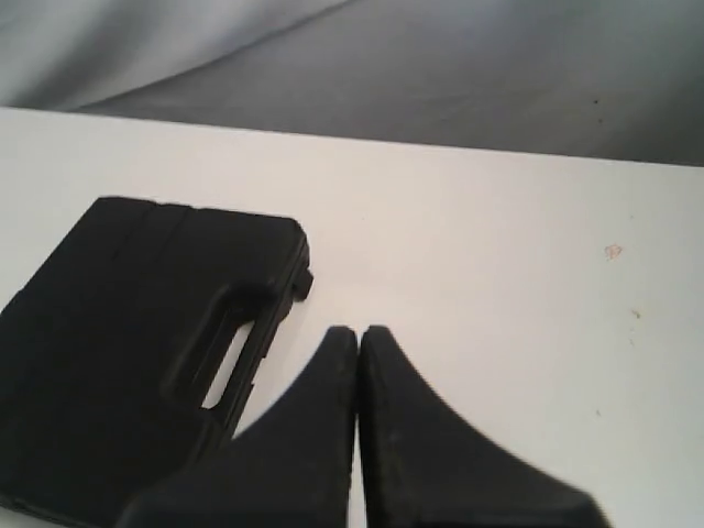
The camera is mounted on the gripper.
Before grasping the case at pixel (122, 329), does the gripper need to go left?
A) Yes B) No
A
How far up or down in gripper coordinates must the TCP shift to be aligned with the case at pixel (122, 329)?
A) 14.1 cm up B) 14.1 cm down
B
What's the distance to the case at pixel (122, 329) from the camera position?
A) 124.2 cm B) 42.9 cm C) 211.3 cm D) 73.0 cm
B
